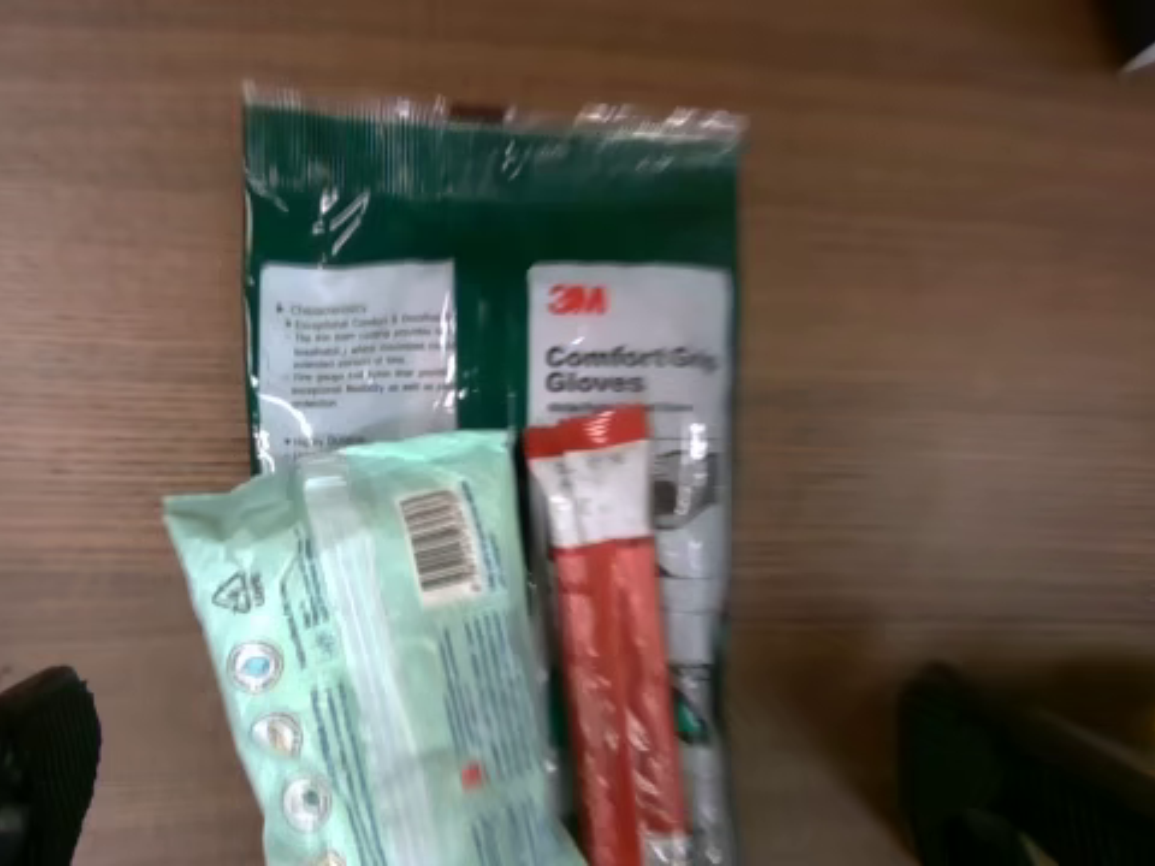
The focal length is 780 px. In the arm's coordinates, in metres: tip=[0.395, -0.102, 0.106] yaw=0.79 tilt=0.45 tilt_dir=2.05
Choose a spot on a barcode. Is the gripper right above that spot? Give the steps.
Barcode: at (439, 530)
Going straight down, the gripper lands at: (441, 562)
Gap right in the picture ≈ -0.001 m
Gap up in the picture ≈ 0.008 m
Picture right, in the arm's axes = (cos(yaw), sin(yaw)) = (cos(0.79), sin(0.79)) = (0.704, 0.710)
Picture up, in the arm's axes = (-sin(yaw), cos(yaw)) = (-0.710, 0.704)
Move = gap right × picture right + gap up × picture up = -0.001 × (0.704, 0.710) + 0.008 × (-0.710, 0.704) = (-0.006, 0.005) m
New position = tip + move = (0.395, -0.102) + (-0.006, 0.005) = (0.389, -0.097) m
Length of the move = √((-0.006)² + 0.005²) = 0.008 m
Lined up (within 0.02 m)? 0.008 < 0.02, so yes
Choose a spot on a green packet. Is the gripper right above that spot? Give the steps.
Green packet: at (352, 556)
Going straight down, the gripper lands at: (441, 562)
Gap right in the picture ≈ -0.020 m
Gap up in the picture ≈ 0.002 m
Picture right, in the arm's axes = (cos(yaw), sin(yaw)) = (cos(0.79), sin(0.79)) = (0.704, 0.710)
Picture up, in the arm's axes = (-sin(yaw), cos(yaw)) = (-0.710, 0.704)
Move = gap right × picture right + gap up × picture up = -0.020 × (0.704, 0.710) + 0.002 × (-0.710, 0.704) = (-0.015, -0.013) m
New position = tip + move = (0.395, -0.102) + (-0.015, -0.013) = (0.380, -0.115) m
Length of the move = √((-0.015)² + (-0.013)²) = 0.01985 m
Lined up (within 0.02 m)? 0.01985 < 0.02, so yes
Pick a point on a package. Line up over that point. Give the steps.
Package: at (588, 455)
Going straight down, the gripper lands at: (441, 562)
Gap right in the picture ≈ 0.040 m
Gap up in the picture ≈ 0.025 m
Picture right, in the arm's axes = (cos(yaw), sin(yaw)) = (cos(0.79), sin(0.79)) = (0.704, 0.710)
Picture up, in the arm's axes = (-sin(yaw), cos(yaw)) = (-0.710, 0.704)
Move = gap right × picture right + gap up × picture up = 0.040 × (0.704, 0.710) + 0.025 × (-0.710, 0.704) = (0.010, 0.046) m
New position = tip + move = (0.395, -0.102) + (0.010, 0.046) = (0.405, -0.056) m
Length of the move = √(0.010² + 0.046²) = 0.047 m
Lined up already (within 0.02 m)? 0.047 ≥ 0.02, so no
